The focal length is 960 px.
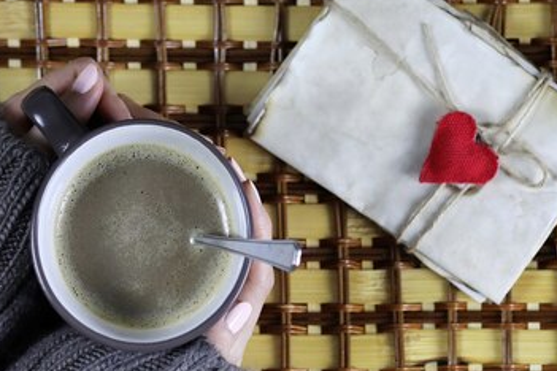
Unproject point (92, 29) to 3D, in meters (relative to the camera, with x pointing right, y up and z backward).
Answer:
(-0.14, 0.11, -0.70)

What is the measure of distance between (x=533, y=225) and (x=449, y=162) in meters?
0.08

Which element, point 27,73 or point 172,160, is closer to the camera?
point 172,160

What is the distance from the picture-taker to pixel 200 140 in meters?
0.55

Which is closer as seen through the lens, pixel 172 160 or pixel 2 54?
pixel 172 160

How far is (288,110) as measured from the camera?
685 mm

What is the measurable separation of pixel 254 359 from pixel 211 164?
8.2 inches

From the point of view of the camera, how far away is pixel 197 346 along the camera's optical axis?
59cm

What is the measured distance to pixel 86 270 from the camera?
56 centimetres

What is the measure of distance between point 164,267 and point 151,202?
1.5 inches

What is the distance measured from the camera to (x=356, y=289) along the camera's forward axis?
2.34ft

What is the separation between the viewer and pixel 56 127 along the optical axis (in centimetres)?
55

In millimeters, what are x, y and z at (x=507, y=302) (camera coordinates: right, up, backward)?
(166, -85, -716)

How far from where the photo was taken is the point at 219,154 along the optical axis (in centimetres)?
55

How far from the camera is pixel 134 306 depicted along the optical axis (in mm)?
561

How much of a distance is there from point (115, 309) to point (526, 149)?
0.31 m

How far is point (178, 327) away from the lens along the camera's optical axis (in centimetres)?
56

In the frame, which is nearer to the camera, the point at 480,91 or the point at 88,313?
the point at 88,313

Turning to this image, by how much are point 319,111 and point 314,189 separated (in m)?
0.06

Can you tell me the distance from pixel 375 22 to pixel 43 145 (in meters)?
0.25

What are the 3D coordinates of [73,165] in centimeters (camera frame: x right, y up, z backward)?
(-12, 1, -55)
